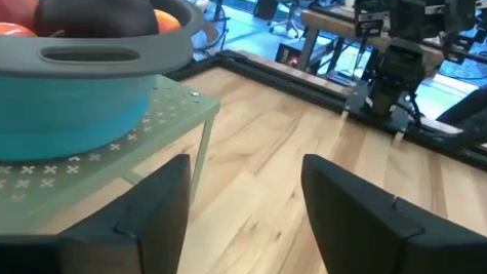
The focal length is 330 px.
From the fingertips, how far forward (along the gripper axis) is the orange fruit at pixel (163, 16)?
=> 104 mm.
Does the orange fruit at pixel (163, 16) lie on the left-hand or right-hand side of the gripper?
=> Left.
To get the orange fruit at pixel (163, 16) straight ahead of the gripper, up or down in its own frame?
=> Up.
